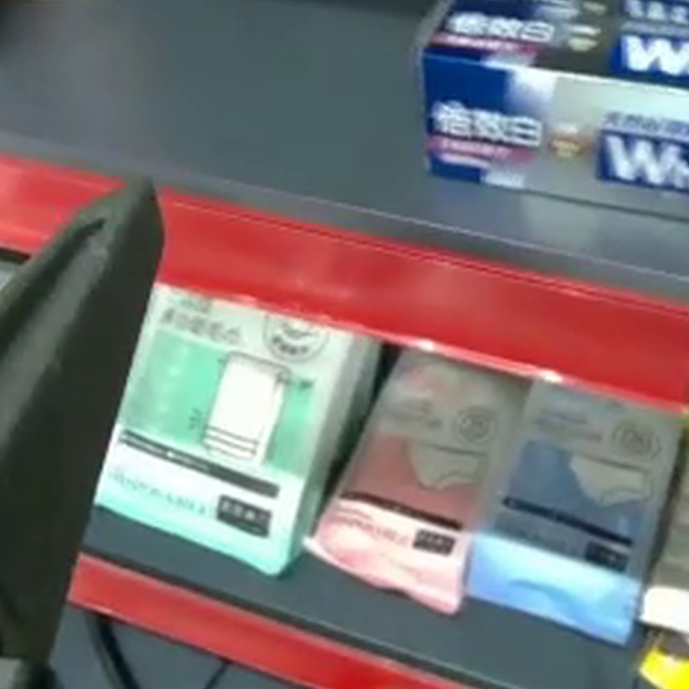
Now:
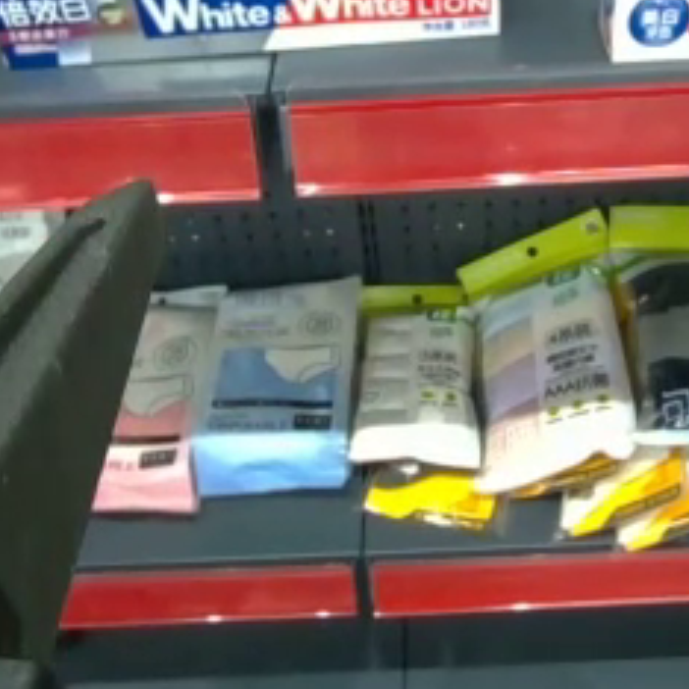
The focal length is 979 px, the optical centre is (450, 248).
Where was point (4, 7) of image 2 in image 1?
[446, 111]
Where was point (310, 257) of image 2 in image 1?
hidden
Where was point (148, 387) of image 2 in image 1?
[442, 457]
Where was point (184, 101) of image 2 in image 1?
[625, 273]
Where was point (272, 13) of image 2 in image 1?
out of view
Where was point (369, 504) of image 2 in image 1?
[645, 670]
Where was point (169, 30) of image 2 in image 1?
[628, 178]
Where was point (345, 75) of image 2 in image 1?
out of view
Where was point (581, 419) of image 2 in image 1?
out of view
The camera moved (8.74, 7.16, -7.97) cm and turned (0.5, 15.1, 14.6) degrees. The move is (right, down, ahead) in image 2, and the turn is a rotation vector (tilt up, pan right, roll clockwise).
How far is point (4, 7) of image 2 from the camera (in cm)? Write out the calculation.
Same point in image 1: (446, 111)
Lens distortion: small
Without the rotation = (446, 111) rotated by (-0.5, -15.1, -14.6) degrees = (149, 154)
Parallax in y = 154 - 7 = 147 px
Pixels from centre = 154 - 248 = -94 px
Depth = (focal length * move down - pixels from centre * move ahead) / parallax = (979 * 7.16 - (-94) * (-7.97)) / 147 = (7009.64 - 749.18) / 147 = 6260.46 / 147 = 42.6 cm
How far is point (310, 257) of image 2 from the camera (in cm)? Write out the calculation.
Same point in image 1: hidden, so can't triangulate
Estimated depth ≈ 86.9 cm
